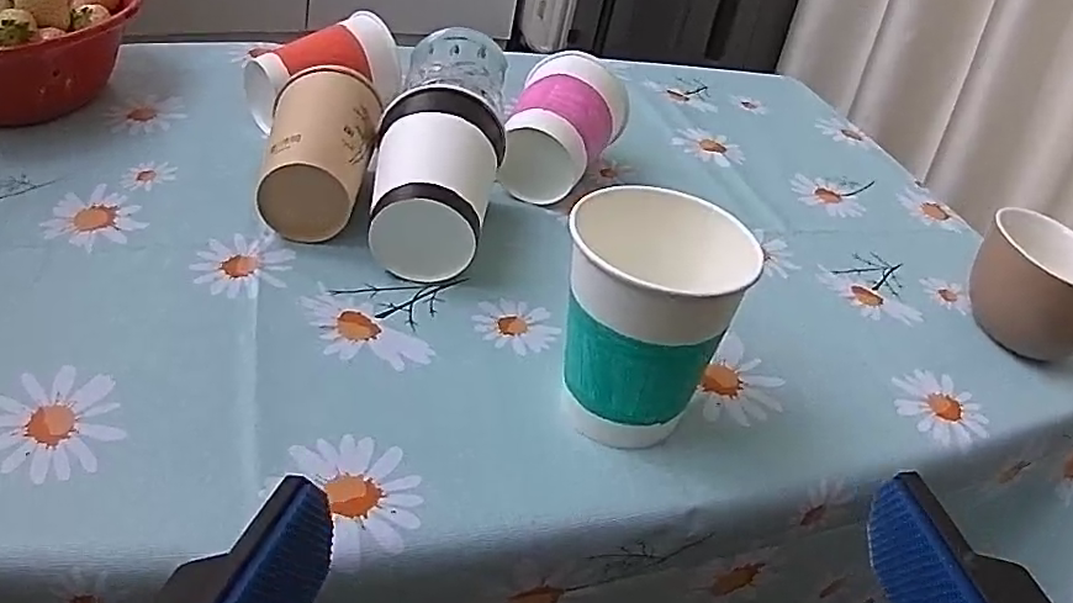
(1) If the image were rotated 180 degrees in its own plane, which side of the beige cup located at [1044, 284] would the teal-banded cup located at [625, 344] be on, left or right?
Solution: right
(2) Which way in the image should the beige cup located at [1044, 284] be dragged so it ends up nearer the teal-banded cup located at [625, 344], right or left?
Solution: left
